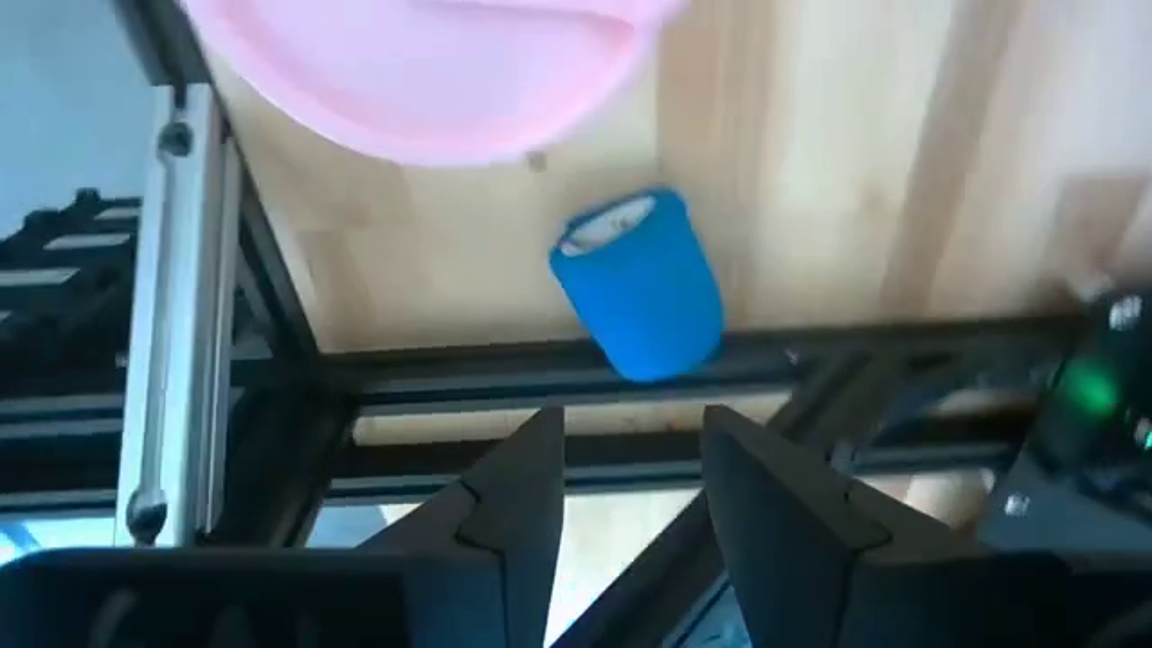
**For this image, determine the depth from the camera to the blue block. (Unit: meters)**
0.194

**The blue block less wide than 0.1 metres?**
Yes

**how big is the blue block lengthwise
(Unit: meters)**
0.067

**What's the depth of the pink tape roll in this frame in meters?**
0.108

